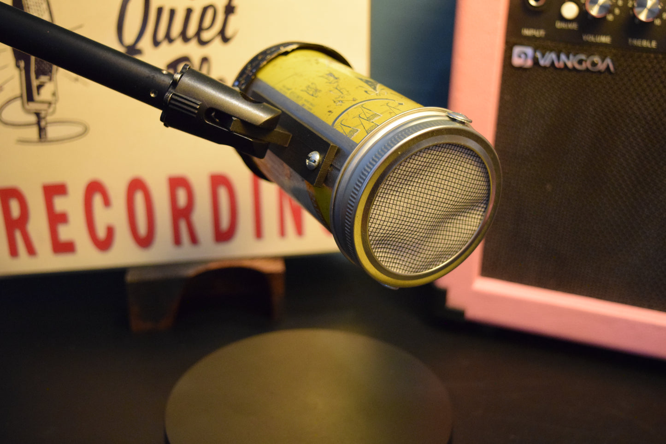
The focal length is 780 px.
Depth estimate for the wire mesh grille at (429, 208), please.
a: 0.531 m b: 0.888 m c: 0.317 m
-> c
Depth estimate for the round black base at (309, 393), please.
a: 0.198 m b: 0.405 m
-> b
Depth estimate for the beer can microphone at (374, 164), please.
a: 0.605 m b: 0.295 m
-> b
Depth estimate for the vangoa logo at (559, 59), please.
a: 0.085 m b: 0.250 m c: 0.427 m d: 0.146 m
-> c
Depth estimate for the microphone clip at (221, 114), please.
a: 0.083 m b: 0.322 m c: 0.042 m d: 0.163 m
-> b
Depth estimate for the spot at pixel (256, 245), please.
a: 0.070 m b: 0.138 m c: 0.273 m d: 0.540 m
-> d
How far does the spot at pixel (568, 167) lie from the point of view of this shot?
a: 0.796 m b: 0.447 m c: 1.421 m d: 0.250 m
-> b
